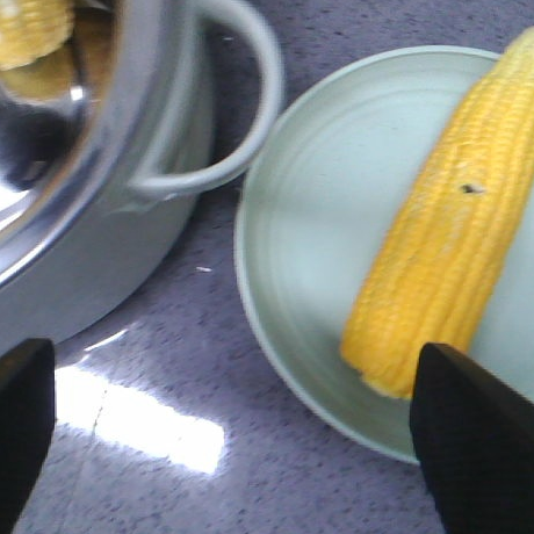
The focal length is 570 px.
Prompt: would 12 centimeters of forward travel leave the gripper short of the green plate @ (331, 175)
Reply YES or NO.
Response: YES

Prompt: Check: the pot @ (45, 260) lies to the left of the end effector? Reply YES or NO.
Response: YES

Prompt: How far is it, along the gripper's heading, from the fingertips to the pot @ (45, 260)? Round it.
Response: 0.06 meters

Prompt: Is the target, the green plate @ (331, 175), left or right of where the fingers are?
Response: Right

